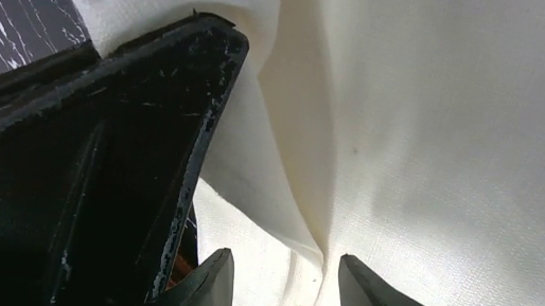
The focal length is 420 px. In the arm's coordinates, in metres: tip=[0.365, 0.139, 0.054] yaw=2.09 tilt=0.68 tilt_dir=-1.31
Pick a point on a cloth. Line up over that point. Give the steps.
Cloth: at (420, 126)
Going straight down, the gripper lands at: (348, 196)
Offset right in the image ≈ 0.024 m
Offset up in the image ≈ 0.042 m
Image right, in the arm's axes = (cos(yaw), sin(yaw)) = (cos(2.09), sin(2.09)) = (-0.496, 0.868)
Image up, in the arm's axes = (-sin(yaw), cos(yaw)) = (-0.868, -0.496)
Move = offset right * image right + offset up * image up = 0.024 * (-0.496, 0.868) + 0.042 * (-0.868, -0.496) = (-0.048, 0.000) m
New position = tip + move = (0.365, 0.139) + (-0.048, 0.000) = (0.317, 0.139) m
Length of the move = sqrt((-0.048)^2 + 0.000^2) = 0.048 m
Lined up before the move (within 0.02 m)? 0.048 >= 0.02, so no
